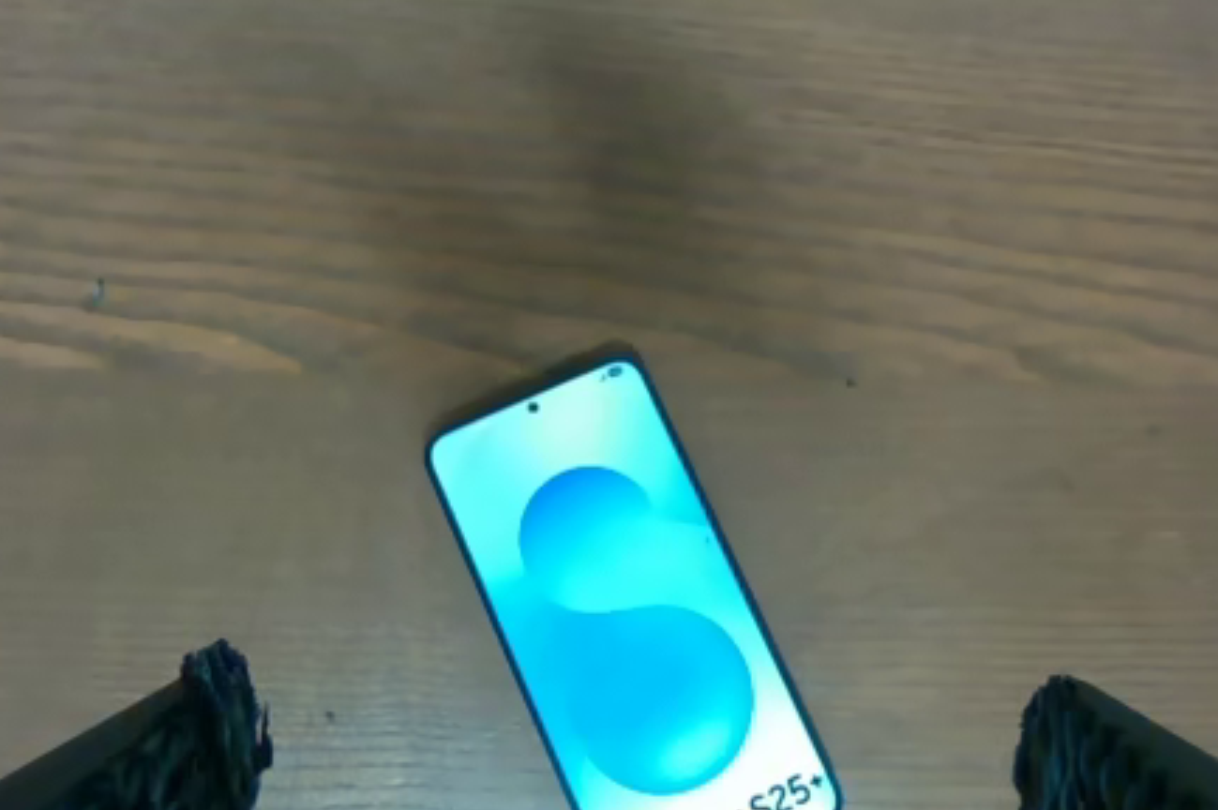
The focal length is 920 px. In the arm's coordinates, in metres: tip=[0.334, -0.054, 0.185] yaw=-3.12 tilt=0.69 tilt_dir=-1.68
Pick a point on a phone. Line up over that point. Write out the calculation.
Phone: pixel (673, 721)
Going straight down, the gripper lands at: (568, 661)
Error right in the image: about 0.032 m
Error up in the image: about -0.017 m
Image right, in the arm's axes = (cos(yaw), sin(yaw)) = (cos(-3.12), sin(-3.12)) = (-1.000, -0.022)
Image up, in the arm's axes = (-sin(yaw), cos(yaw)) = (0.022, -1.000)
Move = error right * image right + error up * image up = 0.032 * (-1.000, -0.022) + (-0.017) * (0.022, -1.000) = (-0.032, 0.016) m
Goal = tip + move = (0.334, -0.054) + (-0.032, 0.016) = (0.302, -0.038) m
Length of the move = sqrt((-0.032)^2 + 0.016^2) = 0.036 m
Lined up to begin with (within 0.02 m)? 0.036 >= 0.02, so no
